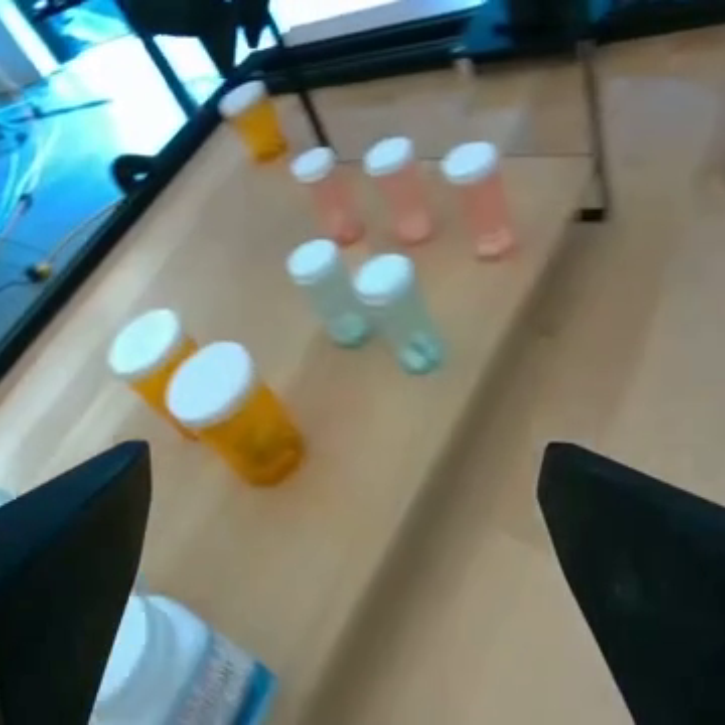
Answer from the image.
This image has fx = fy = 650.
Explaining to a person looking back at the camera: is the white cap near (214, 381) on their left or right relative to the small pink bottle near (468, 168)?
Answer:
right
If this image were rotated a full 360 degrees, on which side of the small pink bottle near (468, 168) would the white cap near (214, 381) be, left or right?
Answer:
left
